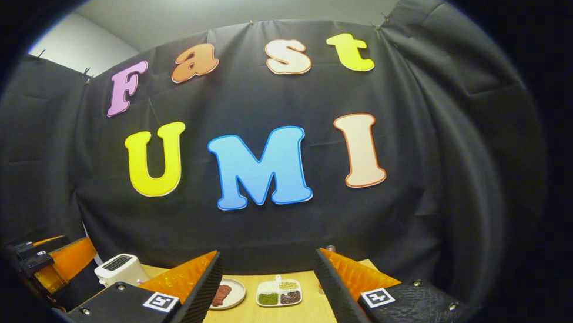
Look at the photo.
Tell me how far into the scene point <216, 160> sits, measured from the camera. 0.615m
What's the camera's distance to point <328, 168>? 0.632m
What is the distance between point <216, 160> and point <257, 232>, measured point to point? 0.323m
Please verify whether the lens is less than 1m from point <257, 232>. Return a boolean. True
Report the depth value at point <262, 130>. 0.619m
